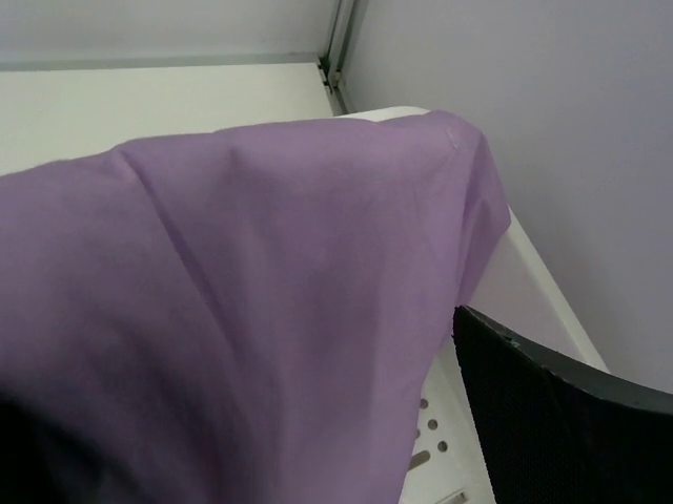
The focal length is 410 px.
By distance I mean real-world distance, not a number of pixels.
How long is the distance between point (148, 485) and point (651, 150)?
0.268 m

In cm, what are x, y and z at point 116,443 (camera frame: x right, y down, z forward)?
(-4.8, 4.1, 8.9)

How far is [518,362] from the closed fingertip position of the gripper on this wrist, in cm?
7.0

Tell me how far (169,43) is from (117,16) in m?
0.060

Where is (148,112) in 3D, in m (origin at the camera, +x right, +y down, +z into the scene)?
(-0.205, -0.156, 0.447)

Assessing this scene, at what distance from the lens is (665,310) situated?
224 mm

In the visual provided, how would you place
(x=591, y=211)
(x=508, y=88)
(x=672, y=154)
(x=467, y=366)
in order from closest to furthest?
1. (x=467, y=366)
2. (x=672, y=154)
3. (x=591, y=211)
4. (x=508, y=88)

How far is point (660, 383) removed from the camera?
0.231 metres

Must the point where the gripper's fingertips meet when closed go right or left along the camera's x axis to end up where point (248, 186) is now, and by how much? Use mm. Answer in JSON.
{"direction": "left", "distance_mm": 34}

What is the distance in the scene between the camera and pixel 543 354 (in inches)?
3.83

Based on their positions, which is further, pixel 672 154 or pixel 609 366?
pixel 609 366

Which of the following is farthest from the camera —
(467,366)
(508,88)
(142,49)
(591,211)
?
(142,49)

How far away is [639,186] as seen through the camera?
0.738 feet

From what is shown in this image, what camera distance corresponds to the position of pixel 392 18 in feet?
1.438

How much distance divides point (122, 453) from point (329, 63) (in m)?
0.565

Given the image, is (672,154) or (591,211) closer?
(672,154)

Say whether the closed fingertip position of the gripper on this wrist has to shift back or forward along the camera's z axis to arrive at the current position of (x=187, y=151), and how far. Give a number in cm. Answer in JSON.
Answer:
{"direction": "forward", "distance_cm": 2.0}

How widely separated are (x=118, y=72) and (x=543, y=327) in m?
0.497

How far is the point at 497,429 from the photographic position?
0.358 feet

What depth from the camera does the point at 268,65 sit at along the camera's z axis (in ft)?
1.684

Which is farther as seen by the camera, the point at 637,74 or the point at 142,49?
the point at 142,49

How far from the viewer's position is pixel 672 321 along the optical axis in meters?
0.221

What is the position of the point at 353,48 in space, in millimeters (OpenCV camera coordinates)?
(23, -270, 535)

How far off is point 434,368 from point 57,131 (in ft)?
1.434

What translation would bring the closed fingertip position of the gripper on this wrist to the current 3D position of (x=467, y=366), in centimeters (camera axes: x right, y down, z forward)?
(4.6, 1.6, -1.6)

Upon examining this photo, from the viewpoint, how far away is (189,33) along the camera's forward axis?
18.92 inches
